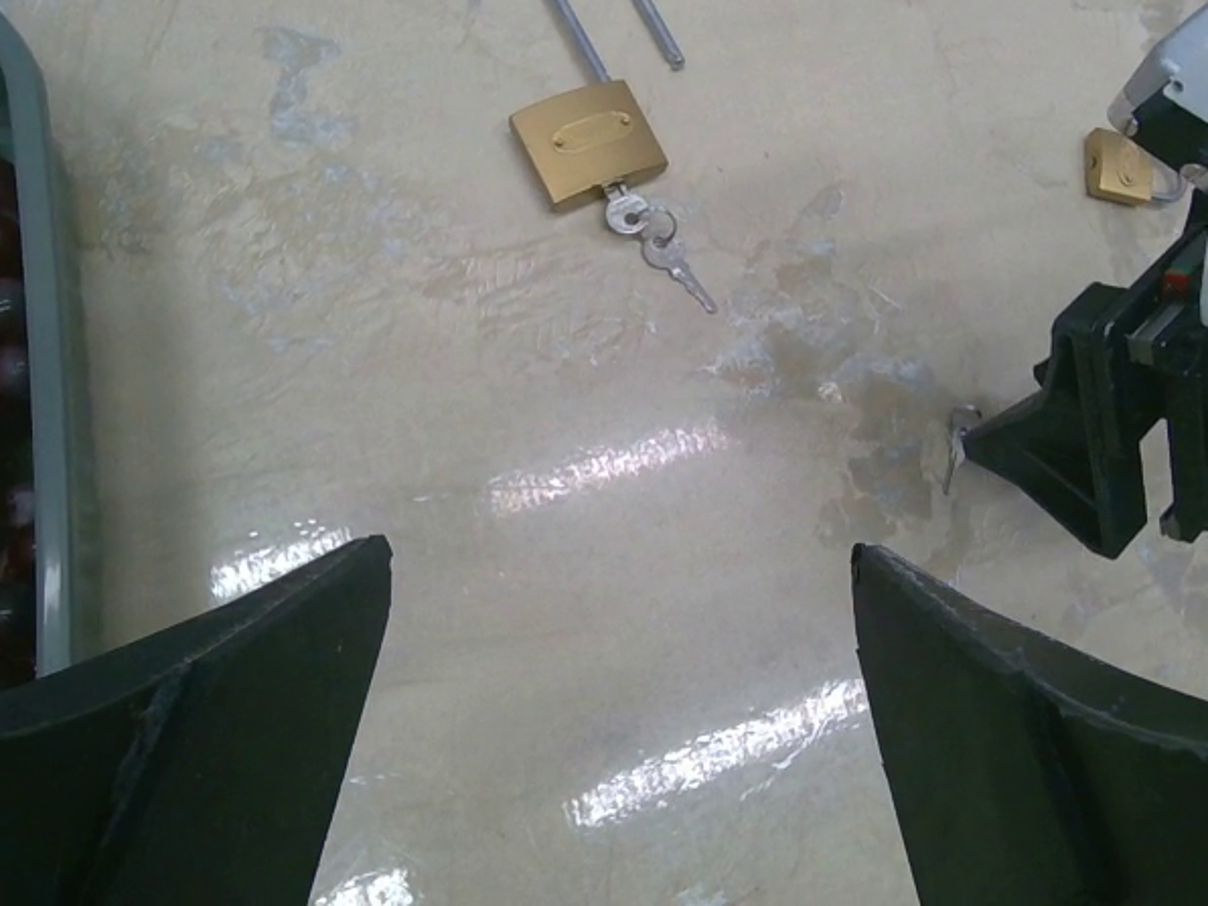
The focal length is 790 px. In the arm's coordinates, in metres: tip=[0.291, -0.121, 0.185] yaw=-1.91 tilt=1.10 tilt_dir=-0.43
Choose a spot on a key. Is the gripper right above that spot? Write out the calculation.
Key: at (663, 252)
Where the gripper would land: (557, 595)
Error right in the image ≈ 0.041 m
Error up in the image ≈ 0.150 m
Image right, in the arm's axes = (cos(yaw), sin(yaw)) = (cos(-1.91), sin(-1.91)) = (-0.333, -0.943)
Image up, in the arm's axes = (-sin(yaw), cos(yaw)) = (0.943, -0.333)
Move = error right × image right + error up × image up = 0.041 × (-0.333, -0.943) + 0.150 × (0.943, -0.333) = (0.128, -0.089) m
New position = tip + move = (0.291, -0.121) + (0.128, -0.089) = (0.419, -0.210) m
Length of the move = √(0.128² + (-0.089)²) = 0.156 m
Lined up (within 0.02 m)? 0.156 ≥ 0.02, so no
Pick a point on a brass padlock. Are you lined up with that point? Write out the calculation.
Brass padlock: at (1119, 167)
Where the gripper would land: (557, 595)
Error right in the image ≈ 0.283 m
Error up in the image ≈ 0.220 m
Image right, in the arm's axes = (cos(yaw), sin(yaw)) = (cos(-1.91), sin(-1.91)) = (-0.333, -0.943)
Image up, in the arm's axes = (-sin(yaw), cos(yaw)) = (0.943, -0.333)
Move = error right × image right + error up × image up = 0.283 × (-0.333, -0.943) + 0.220 × (0.943, -0.333) = (0.113, -0.340) m
New position = tip + move = (0.291, -0.121) + (0.113, -0.340) = (0.404, -0.461) m
Length of the move = √(0.113² + (-0.340)²) = 0.358 m
Lined up (within 0.02 m)? 0.358 ≥ 0.02, so no
